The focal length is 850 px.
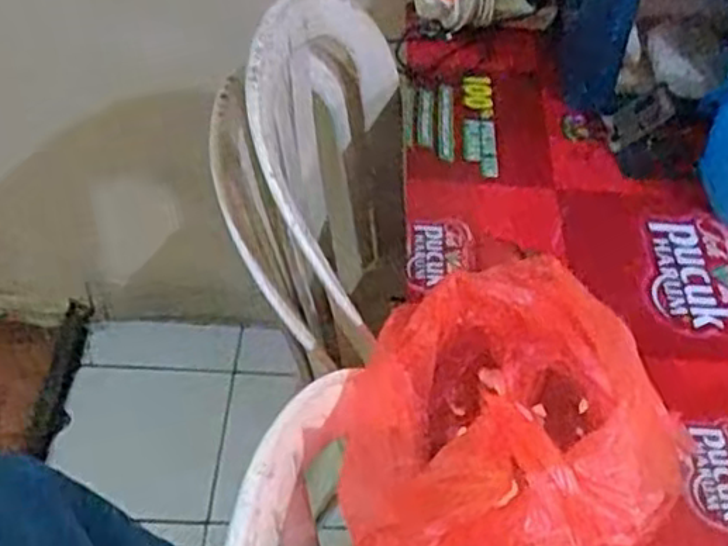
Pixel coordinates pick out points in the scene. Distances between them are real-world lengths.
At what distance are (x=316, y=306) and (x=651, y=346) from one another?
0.320 m

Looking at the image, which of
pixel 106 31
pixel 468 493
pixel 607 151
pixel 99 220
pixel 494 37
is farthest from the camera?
pixel 99 220

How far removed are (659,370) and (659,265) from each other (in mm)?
134

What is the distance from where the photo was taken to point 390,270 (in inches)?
44.09

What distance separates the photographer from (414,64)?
3.386 feet

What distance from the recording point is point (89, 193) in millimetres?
1525

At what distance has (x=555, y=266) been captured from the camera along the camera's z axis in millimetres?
665

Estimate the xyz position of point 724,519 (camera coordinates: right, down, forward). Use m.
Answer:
(0.277, 0.189, 0.664)

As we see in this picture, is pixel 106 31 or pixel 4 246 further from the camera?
pixel 4 246

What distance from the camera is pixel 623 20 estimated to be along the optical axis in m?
0.924

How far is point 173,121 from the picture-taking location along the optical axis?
4.623ft

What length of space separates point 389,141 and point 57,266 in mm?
869

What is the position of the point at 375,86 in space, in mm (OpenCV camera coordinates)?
(13, -220, 991)

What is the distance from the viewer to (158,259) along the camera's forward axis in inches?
64.83

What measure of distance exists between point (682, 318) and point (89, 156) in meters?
1.054

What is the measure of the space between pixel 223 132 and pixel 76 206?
0.826m

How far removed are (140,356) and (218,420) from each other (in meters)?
0.190

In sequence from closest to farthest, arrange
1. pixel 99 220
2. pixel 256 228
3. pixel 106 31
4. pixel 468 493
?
1. pixel 468 493
2. pixel 256 228
3. pixel 106 31
4. pixel 99 220

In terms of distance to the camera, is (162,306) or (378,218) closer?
(378,218)

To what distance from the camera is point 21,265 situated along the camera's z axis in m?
1.641

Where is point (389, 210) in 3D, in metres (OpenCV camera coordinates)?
(0.033, -0.082, 1.100)

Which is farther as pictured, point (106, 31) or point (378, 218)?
point (106, 31)

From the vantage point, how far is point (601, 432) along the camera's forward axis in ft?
1.633
